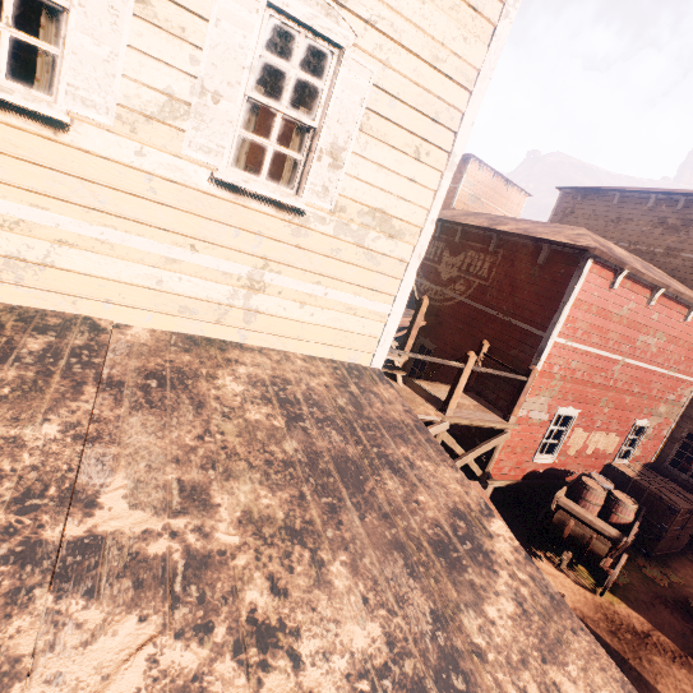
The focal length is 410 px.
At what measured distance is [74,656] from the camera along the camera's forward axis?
160cm

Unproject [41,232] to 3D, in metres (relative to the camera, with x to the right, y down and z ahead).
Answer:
(-2.51, -0.94, 3.43)

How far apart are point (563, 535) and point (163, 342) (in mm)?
9429

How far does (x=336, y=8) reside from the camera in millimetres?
3577

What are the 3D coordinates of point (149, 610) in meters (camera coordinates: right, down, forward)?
(-0.87, 1.17, 1.83)

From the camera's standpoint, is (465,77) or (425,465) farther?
(465,77)

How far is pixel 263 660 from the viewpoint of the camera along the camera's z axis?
1799 millimetres

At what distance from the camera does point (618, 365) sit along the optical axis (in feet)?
36.3

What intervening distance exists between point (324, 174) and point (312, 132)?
408 millimetres

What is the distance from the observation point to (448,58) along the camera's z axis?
4.19m

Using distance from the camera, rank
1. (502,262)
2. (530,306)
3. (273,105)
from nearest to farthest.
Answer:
(273,105), (530,306), (502,262)

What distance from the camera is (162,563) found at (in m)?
2.03

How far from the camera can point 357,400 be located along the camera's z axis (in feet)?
14.1

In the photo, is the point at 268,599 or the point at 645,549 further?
the point at 645,549

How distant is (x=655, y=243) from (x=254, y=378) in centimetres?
1801

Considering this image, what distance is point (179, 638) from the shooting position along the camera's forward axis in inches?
69.6

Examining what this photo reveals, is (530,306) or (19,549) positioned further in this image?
(530,306)

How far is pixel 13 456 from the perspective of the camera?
2.24 metres

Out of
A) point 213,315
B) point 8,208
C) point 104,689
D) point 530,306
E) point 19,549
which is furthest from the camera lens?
point 530,306

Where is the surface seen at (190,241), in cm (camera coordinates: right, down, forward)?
(-147, -99, 390)

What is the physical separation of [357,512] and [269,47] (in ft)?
33.6

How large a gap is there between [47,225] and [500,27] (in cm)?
479

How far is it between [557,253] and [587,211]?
36.6ft
